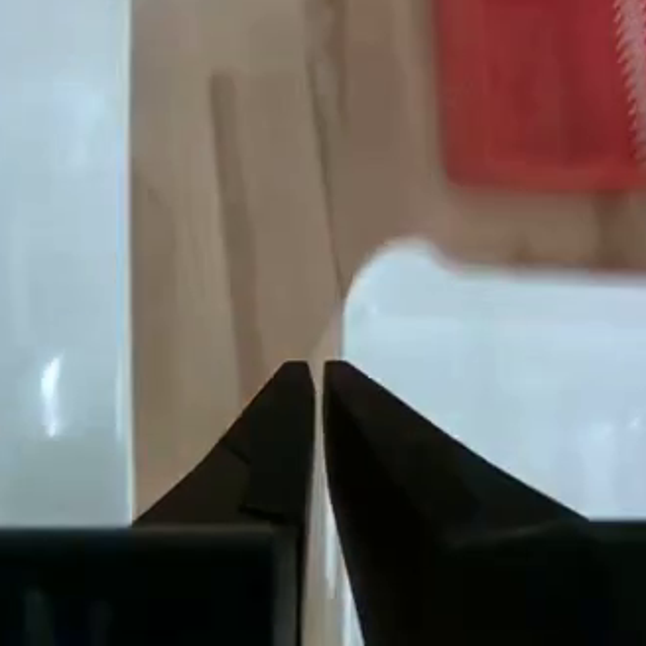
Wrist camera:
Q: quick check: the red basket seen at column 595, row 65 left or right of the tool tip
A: The side of the gripper that the red basket is on is the right.
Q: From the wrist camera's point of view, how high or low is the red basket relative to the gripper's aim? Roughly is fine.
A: In end-effector coordinates, the vertical delta from the gripper's pointing axis to the red basket is 50 millimeters up.
